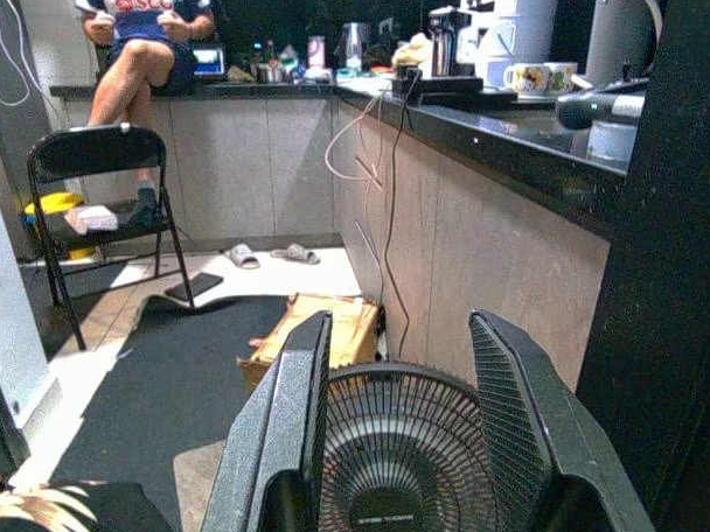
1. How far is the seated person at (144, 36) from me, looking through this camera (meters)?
1.708
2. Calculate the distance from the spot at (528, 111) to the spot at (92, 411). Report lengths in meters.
1.318
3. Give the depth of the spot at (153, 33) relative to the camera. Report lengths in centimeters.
171.8
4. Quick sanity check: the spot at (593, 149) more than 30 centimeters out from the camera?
yes
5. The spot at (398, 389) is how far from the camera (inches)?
20.7
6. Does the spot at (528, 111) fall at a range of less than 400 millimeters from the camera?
no
